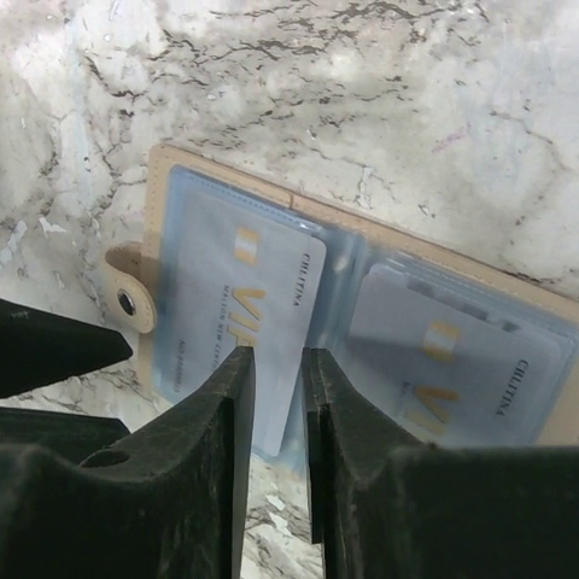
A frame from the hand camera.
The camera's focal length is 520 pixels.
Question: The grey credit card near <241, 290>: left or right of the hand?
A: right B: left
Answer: B

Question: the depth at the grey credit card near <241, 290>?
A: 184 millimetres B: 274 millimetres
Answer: A

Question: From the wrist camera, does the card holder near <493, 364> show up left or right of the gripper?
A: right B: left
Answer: A

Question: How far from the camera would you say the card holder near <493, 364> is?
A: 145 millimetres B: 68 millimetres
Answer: A

